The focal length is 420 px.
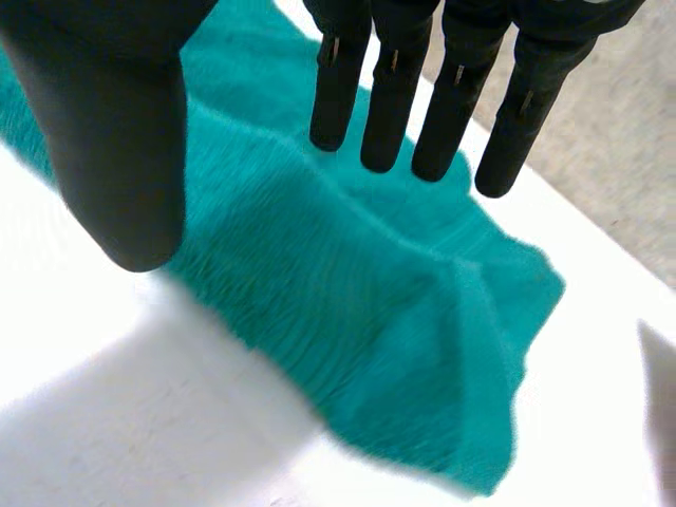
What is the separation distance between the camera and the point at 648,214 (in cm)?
51.6

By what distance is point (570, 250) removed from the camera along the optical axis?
487 millimetres

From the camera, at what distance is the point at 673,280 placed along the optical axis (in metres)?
0.53

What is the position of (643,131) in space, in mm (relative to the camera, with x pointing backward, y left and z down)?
(-490, -368, -141)

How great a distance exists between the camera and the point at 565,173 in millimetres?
549

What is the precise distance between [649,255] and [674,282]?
0.153 feet

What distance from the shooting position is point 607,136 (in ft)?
1.68

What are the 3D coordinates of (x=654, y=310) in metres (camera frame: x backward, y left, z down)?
(-0.497, -0.386, 0.072)

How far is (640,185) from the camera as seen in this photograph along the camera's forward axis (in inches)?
20.07

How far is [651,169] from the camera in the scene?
1.636 feet

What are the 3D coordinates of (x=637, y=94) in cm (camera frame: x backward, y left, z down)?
(-48.2, -35.5, -18.2)

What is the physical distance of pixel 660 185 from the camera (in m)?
0.50

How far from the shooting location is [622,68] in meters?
0.48
